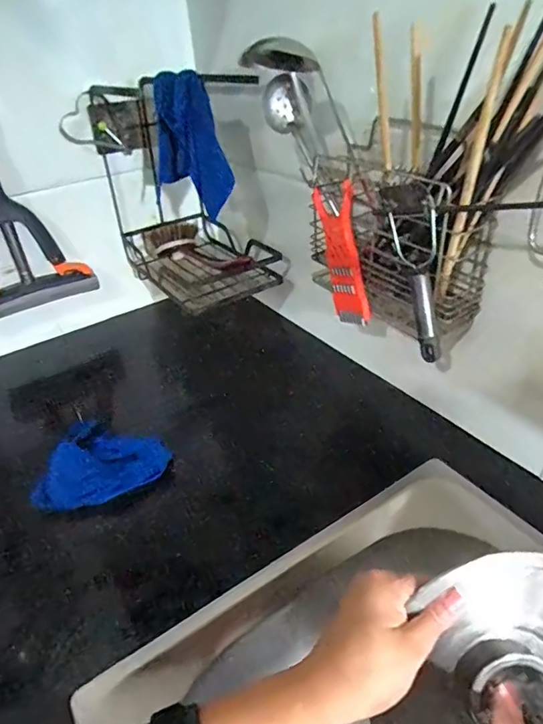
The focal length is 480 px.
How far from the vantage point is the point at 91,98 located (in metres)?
0.655

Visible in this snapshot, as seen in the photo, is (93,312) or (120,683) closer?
(120,683)

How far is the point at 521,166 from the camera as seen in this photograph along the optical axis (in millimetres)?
383

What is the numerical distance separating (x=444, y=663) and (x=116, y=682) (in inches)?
9.52

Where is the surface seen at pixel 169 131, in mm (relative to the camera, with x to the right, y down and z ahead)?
(-127, -288, 604)

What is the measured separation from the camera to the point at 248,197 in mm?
844

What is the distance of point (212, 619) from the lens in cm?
40.2

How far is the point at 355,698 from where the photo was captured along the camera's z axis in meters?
0.288

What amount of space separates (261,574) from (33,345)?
1.837 feet

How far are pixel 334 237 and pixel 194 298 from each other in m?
0.262

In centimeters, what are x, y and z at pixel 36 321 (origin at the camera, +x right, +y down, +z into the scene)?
(-36.8, -6.3, 75.8)

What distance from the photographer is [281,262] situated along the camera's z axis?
737mm

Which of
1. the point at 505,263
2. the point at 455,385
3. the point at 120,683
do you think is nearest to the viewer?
the point at 120,683

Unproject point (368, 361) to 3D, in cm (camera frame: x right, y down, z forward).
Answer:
(14.2, 0.0, 70.4)

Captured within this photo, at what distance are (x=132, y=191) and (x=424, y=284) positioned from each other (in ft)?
1.879

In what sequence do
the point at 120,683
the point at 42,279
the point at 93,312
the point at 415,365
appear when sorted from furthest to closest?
the point at 93,312 → the point at 42,279 → the point at 415,365 → the point at 120,683

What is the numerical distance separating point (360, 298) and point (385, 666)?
0.337 m

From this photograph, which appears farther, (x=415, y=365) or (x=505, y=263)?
(x=415, y=365)

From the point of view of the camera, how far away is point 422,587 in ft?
1.043

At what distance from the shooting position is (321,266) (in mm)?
611

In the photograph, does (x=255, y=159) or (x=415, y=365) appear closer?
(x=415, y=365)

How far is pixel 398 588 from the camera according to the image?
0.315 meters

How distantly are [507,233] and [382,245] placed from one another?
0.120 metres
